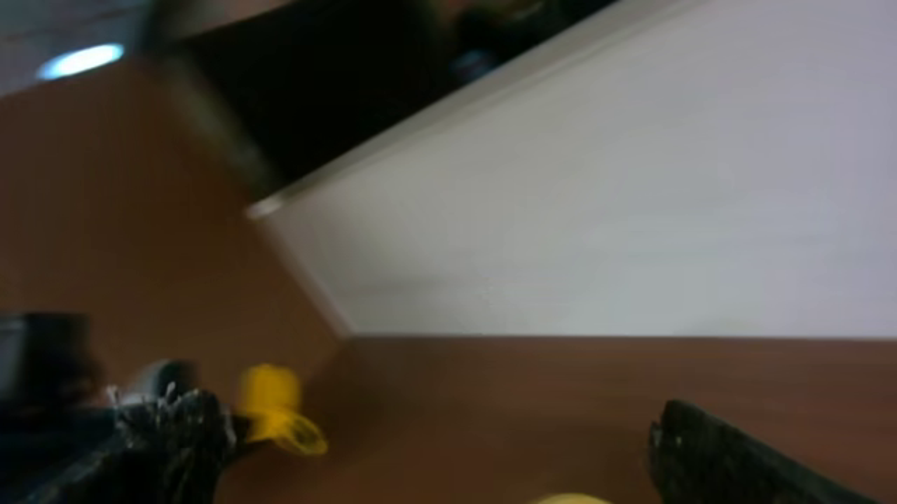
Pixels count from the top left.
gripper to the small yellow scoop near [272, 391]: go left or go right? left
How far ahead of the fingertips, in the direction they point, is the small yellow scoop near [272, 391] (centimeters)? approximately 23.3 cm
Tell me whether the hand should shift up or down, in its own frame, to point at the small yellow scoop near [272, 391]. down
